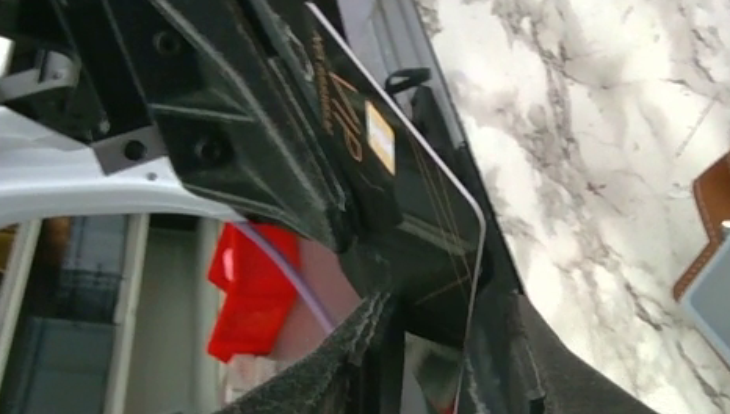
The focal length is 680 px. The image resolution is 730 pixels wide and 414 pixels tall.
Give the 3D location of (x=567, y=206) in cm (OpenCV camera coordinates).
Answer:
(10.7, -0.1, 34.4)

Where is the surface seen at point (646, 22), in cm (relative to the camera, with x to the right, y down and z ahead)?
(13.4, -8.8, 30.7)

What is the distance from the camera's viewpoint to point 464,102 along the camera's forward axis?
1.573ft

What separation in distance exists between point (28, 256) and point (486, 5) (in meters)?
2.124

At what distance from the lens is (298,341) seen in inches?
30.48

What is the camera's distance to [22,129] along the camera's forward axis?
378mm

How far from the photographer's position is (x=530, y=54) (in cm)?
40.4

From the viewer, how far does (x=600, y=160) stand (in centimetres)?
32.5

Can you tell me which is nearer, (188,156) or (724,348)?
(188,156)

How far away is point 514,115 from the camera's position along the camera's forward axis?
1.345 feet

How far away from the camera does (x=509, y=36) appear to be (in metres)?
0.431

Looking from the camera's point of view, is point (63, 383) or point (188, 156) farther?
point (63, 383)

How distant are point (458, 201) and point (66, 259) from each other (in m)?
2.439

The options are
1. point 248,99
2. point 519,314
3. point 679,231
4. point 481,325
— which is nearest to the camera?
point 519,314

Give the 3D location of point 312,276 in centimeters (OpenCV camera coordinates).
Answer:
(-5.3, 7.6, 76.0)

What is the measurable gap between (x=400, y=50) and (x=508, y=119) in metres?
0.225

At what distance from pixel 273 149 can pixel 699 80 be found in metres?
0.201

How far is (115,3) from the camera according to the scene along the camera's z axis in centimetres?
18.0

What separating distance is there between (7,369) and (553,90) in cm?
209.0

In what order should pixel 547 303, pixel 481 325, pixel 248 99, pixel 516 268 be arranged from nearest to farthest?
pixel 248 99
pixel 547 303
pixel 516 268
pixel 481 325

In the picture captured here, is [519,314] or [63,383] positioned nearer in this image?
[519,314]

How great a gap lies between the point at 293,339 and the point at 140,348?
1576 millimetres

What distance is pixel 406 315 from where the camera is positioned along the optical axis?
139 millimetres
